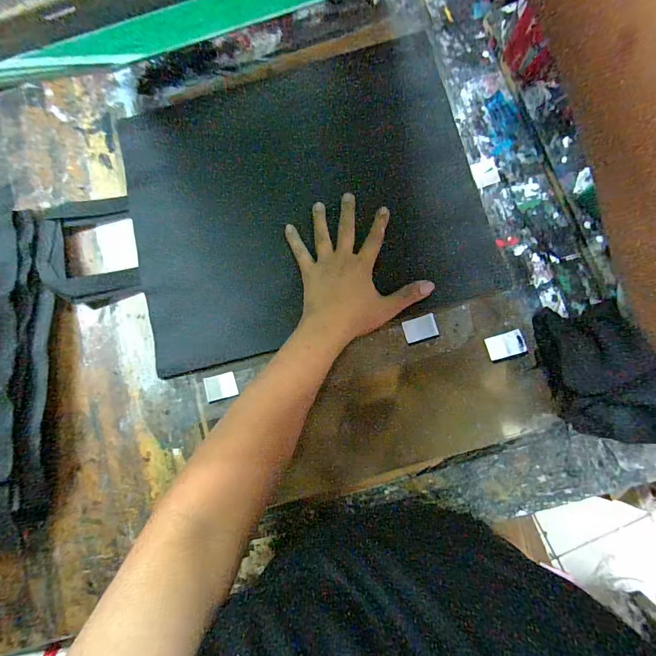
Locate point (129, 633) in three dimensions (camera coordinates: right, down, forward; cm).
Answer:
(-11.8, 18.2, 21.5)

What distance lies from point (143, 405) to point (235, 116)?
16.20 inches

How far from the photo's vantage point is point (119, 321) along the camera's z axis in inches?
19.03

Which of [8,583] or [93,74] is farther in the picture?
[93,74]

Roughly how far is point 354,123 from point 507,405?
1.320 feet

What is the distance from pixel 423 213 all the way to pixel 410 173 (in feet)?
0.183

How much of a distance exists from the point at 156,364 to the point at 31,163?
1.131 feet

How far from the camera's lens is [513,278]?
44.6cm

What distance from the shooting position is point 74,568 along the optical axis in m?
0.433

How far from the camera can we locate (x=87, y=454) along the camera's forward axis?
0.455m

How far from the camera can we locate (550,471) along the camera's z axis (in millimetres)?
415

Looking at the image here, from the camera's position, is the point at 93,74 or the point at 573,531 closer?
the point at 93,74

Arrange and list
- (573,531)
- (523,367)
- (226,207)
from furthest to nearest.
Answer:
1. (573,531)
2. (226,207)
3. (523,367)

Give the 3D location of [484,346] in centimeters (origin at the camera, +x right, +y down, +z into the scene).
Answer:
(18.7, 2.3, 43.9)

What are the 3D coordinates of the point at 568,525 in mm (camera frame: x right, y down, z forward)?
(794, 654, 1212)

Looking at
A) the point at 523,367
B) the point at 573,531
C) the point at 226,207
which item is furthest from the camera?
the point at 573,531

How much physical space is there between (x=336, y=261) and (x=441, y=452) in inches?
10.11

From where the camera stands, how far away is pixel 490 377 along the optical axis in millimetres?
435

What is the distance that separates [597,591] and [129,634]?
4.863ft

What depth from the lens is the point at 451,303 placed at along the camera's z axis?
445mm

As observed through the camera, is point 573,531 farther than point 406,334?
Yes

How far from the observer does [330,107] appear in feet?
1.610

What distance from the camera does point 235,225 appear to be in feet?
1.626
